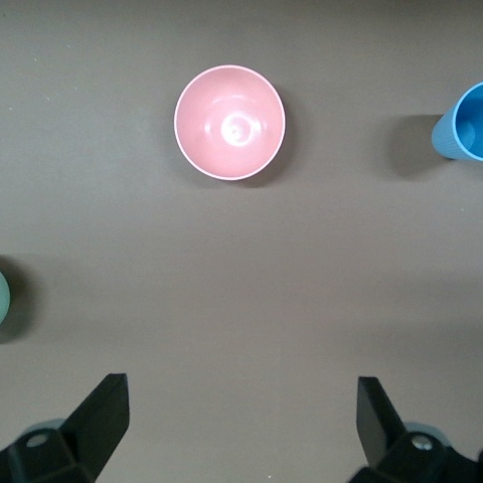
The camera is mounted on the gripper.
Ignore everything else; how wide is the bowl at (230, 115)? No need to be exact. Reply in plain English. The bowl at (230, 115) has a width of 5 inches.
